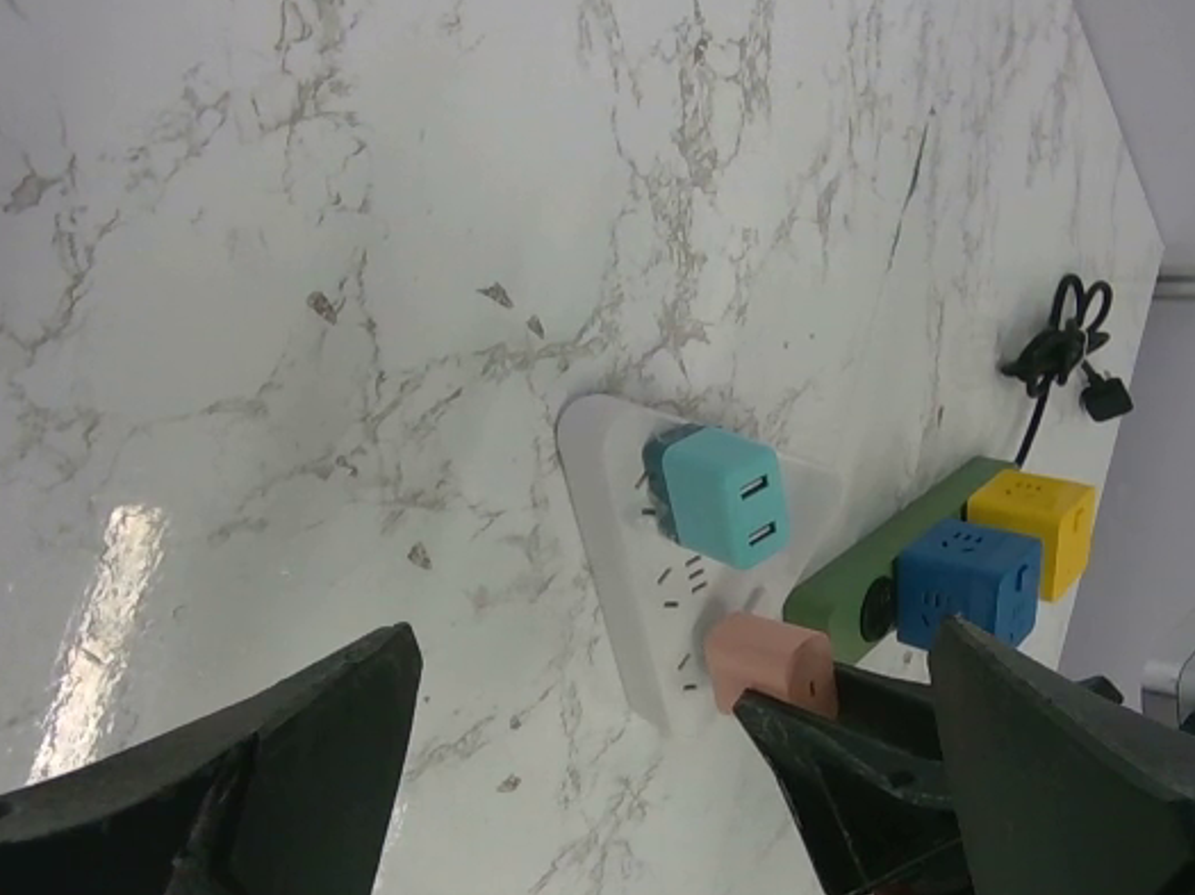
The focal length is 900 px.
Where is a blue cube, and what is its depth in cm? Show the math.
Position in the image: (968, 570)
Endpoints: (897, 584), (1039, 584)
Apparent size = 1039 - 897 = 142 px
Physical size ≈ 7.7 cm
Depth = focal length × physical size / apparent size = 900 × 7.7 / 142 = 48.8 cm
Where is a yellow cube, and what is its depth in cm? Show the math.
Position in the image: (1055, 511)
Endpoints: (1001, 474), (1086, 562)
Apparent size = √((1086 - 1001)² + (562 - 474)²) = 122 px
Physical size ≈ 7.5 cm
Depth = focal length × physical size / apparent size = 900 × 7.5 / 122 = 55.3 cm
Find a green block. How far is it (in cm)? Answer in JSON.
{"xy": [856, 581], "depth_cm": 47.6}
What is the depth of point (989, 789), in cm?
11.9
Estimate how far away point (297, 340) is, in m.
0.252
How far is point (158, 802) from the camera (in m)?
0.076
